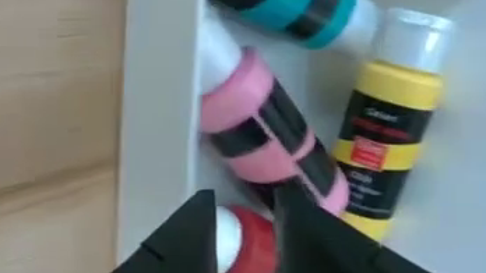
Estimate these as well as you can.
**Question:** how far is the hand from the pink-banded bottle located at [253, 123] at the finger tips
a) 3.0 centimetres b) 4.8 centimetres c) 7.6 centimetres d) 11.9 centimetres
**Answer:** b

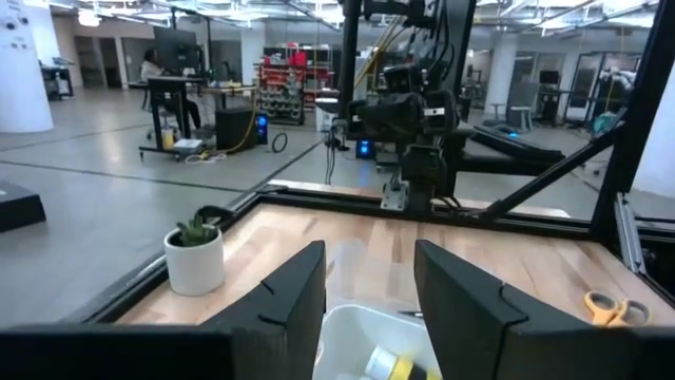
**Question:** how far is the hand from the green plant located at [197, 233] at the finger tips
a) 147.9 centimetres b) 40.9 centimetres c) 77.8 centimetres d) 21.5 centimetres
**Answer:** b

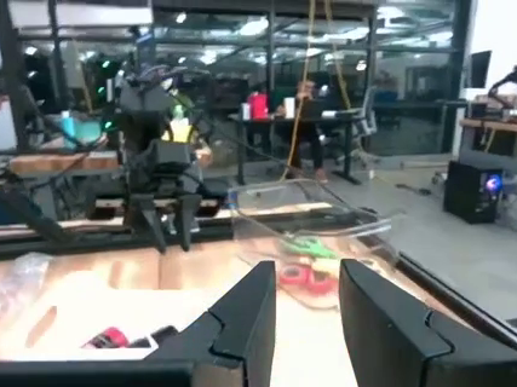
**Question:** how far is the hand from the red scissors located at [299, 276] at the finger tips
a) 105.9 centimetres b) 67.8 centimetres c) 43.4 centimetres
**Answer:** c

